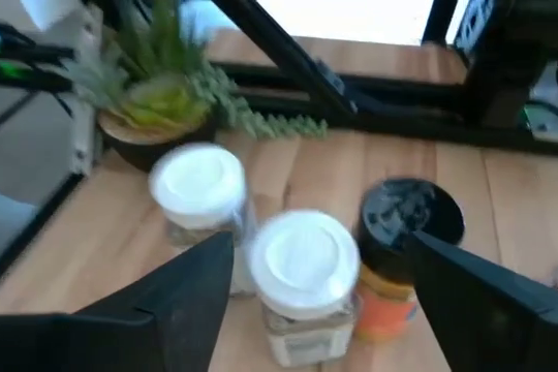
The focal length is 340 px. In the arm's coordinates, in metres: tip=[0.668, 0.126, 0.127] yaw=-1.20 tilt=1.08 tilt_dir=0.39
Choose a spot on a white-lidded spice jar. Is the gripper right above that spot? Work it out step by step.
White-lidded spice jar: at (303, 249)
Going straight down, the gripper lands at: (318, 288)
Offset right in the picture ≈ -0.006 m
Offset up in the picture ≈ 0.016 m
Picture right, in the arm's axes = (cos(yaw), sin(yaw)) = (cos(-1.20), sin(-1.20)) = (0.362, -0.932)
Picture up, in the arm's axes = (-sin(yaw), cos(yaw)) = (0.932, 0.362)
Move = offset right · picture right + offset up · picture up = -0.006 · (0.362, -0.932) + 0.016 · (0.932, 0.362) = (0.013, 0.011) m
Goal = tip + move = (0.668, 0.126) + (0.013, 0.011) = (0.681, 0.137) m
Distance to move = √(0.013² + 0.011²) = 0.017 m
Lined up (within 0.02 m)? 0.017 < 0.02, so yes
